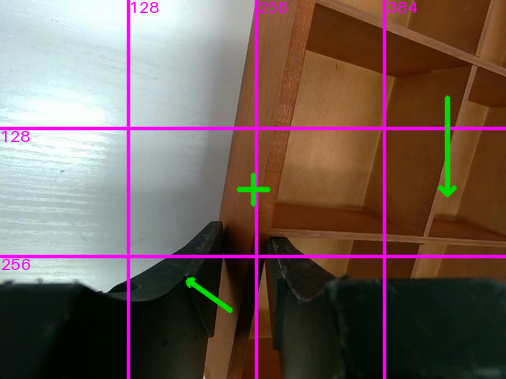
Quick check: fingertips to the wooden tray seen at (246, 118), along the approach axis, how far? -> 2.4 cm from the fingertips.
